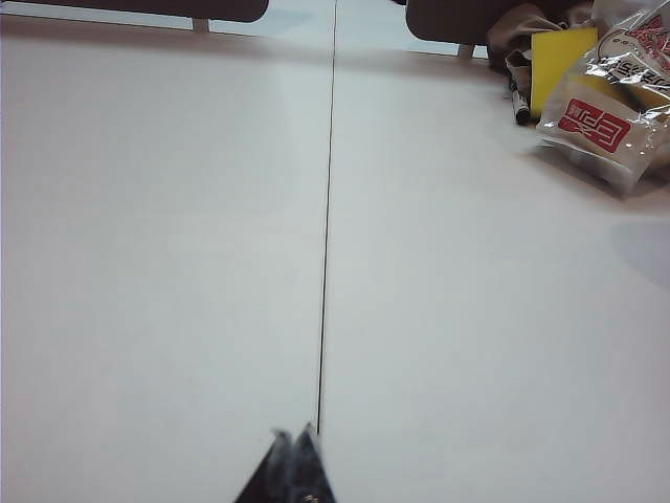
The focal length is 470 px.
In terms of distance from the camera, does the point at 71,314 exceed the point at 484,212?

No.

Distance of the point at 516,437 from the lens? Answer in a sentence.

The z-distance from the camera to the point at 516,437 is 228 millimeters.

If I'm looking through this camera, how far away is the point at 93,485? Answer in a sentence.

The depth of the point at 93,485 is 193 millimeters.

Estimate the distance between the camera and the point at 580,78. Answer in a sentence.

The camera's distance to the point at 580,78 comes out to 451 millimeters.

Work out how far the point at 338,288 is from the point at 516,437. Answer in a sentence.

The segment joining the point at 338,288 and the point at 516,437 has a length of 129 millimeters.

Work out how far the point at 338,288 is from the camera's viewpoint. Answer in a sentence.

From the lens, the point at 338,288 is about 300 millimeters away.

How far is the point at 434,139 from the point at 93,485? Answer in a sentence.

The segment joining the point at 434,139 and the point at 93,485 has a length of 414 millimeters.

